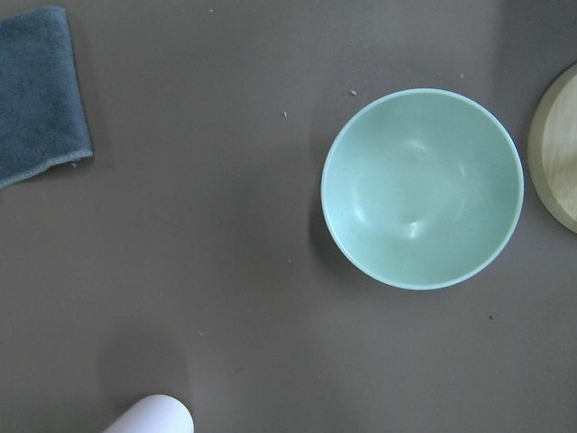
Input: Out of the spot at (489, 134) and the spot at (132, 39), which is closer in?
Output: Closer: the spot at (489, 134)
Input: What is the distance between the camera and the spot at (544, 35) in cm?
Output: That's 32.4 centimetres.
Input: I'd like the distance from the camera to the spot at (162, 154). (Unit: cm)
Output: I'd say 34.3 centimetres.
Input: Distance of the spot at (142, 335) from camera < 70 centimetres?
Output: Yep
